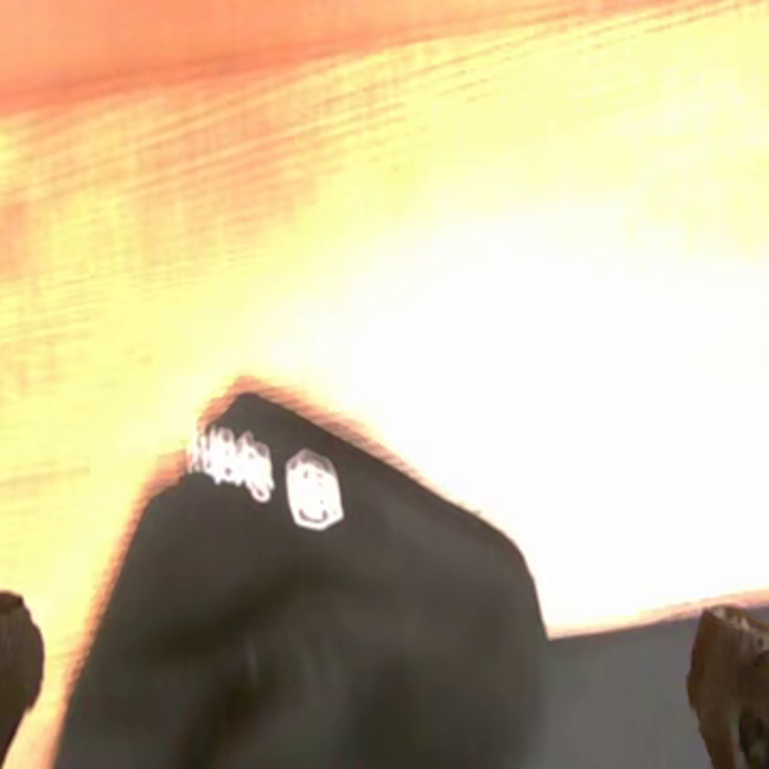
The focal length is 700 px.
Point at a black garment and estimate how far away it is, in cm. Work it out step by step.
Pixel: (317, 644)
Edge pixels: (118, 582), (530, 582)
Size in the image = 530 − 118 = 412 px
Real size ≈ 15.7 cm
Depth = focal length × real size / size in the image = 700 × 15.7 / 412 = 26.7 cm
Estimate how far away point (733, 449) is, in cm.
26.7
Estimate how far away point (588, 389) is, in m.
0.27
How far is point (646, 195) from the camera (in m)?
0.29
